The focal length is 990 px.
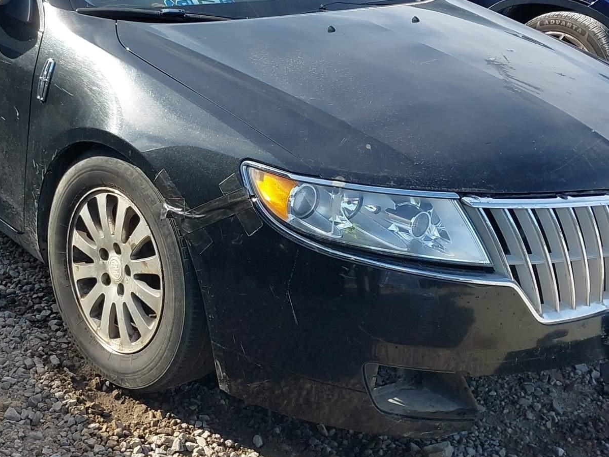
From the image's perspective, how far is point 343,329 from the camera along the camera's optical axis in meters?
2.47

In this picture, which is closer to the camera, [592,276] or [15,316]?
[592,276]

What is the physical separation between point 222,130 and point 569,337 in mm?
996

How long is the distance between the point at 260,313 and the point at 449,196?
55cm

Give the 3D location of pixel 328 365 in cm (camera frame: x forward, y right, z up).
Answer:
(252, 5, -33)

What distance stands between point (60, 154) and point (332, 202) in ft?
3.12

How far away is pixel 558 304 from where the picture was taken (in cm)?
256

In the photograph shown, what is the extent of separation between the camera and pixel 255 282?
250cm

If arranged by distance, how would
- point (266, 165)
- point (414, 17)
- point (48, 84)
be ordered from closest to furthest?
point (266, 165)
point (48, 84)
point (414, 17)

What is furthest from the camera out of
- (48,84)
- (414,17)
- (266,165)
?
(414,17)

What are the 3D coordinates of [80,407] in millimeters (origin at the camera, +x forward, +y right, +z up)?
(2940, -665, -530)

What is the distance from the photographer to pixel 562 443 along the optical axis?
3100 mm

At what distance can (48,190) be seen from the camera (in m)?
3.03

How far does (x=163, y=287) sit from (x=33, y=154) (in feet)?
2.34

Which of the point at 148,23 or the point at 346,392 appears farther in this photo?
the point at 148,23

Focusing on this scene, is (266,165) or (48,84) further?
(48,84)

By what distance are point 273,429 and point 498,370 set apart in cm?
74

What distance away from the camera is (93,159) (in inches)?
111

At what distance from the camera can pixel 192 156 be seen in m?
2.56

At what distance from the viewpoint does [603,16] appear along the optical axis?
17.3ft

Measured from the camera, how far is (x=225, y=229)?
2508mm

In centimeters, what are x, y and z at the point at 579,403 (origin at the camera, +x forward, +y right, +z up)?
(330, 84, -53)

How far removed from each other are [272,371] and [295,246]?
1.15 feet
